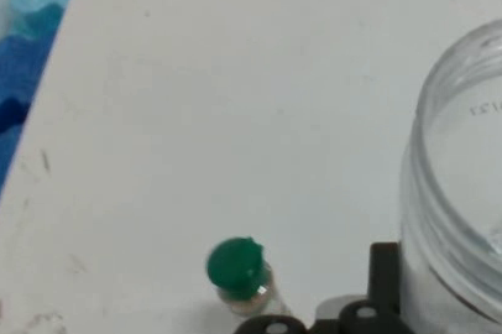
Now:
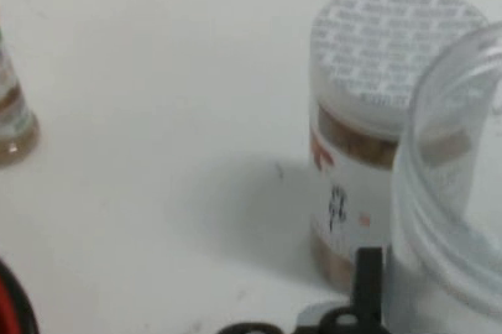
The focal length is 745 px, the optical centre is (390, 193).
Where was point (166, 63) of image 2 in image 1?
[346, 242]
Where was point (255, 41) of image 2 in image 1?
[396, 207]
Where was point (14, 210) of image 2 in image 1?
out of view
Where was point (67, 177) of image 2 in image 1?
out of view
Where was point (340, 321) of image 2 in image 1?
on the gripper
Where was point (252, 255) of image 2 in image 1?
out of view
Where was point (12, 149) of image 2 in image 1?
out of view
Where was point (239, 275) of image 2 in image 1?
out of view
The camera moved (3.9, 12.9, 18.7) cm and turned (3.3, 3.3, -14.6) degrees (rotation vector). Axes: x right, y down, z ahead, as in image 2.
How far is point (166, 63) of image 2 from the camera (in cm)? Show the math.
Same point in image 1: (346, 242)
Lens distortion: small
With the camera's turn undone = (346, 242) rotated by (-3.3, -3.3, 14.6) degrees = (286, 267)
Disparity in y = 267 − 63 = 204 px
Pixels from centre = 267 − 193 = 74 px
Depth = (focal length × move down − pixels from centre × move ahead) ÷ disparity = (745 × 12.9 − 74 × 18.7) ÷ 204 = (9610.5 − 1383.8) ÷ 204 = 8226.7 ÷ 204 = 40.3 cm
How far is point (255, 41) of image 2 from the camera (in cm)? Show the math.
Same point in image 1: (396, 207)
Lens distortion: small
With the camera's turn undone = (396, 207) rotated by (-3.3, -3.3, 14.6) degrees = (344, 245)
Disparity in y = 245 − 41 = 204 px
Pixels from centre = 245 − 193 = 52 px
Depth = (focal length × move down − pixels from centre × move ahead) ÷ disparity = (745 × 12.9 − 52 × 18.7) ÷ 204 = (9610.5 − 972.4) ÷ 204 = 8638.1 ÷ 204 = 42.3 cm
